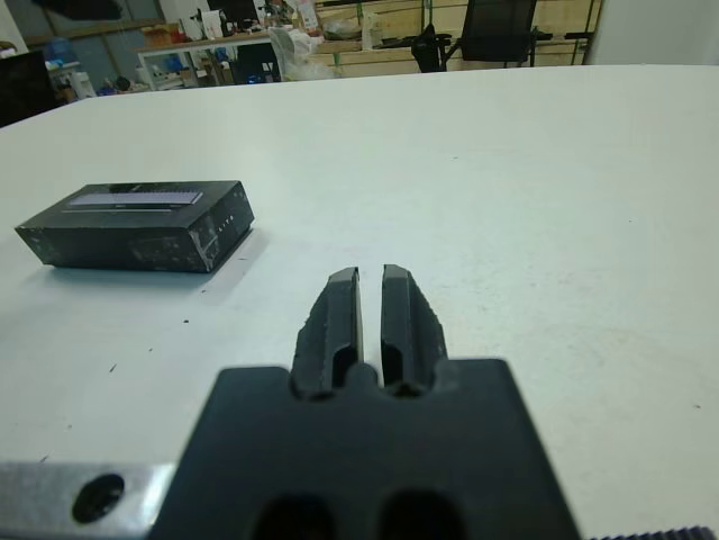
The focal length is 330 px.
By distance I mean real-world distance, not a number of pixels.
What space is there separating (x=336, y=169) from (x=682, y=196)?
234 mm

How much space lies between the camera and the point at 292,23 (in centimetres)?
295.0

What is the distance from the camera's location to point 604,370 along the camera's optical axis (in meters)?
0.11

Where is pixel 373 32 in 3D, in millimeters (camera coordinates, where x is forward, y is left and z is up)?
(2623, -19, 2027)

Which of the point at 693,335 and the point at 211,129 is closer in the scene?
the point at 693,335

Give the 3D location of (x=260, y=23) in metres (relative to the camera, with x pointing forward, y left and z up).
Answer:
(3.287, 1.107, 2.643)

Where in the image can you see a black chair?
(494,24)

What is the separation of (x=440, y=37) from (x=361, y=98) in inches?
81.91

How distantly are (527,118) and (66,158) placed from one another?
515 millimetres

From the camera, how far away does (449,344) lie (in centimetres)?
12.7

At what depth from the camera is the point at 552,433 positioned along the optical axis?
0.323 feet

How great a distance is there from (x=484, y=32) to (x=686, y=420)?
263.6 centimetres

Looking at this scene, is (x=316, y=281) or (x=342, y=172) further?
(x=342, y=172)

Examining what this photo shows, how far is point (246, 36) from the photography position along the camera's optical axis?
302.0cm

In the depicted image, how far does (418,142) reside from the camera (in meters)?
0.31

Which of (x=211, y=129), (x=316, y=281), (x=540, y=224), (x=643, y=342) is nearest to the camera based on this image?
(x=643, y=342)

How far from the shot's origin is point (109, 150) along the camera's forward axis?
1.271 feet

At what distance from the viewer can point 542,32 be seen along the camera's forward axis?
2.21 metres
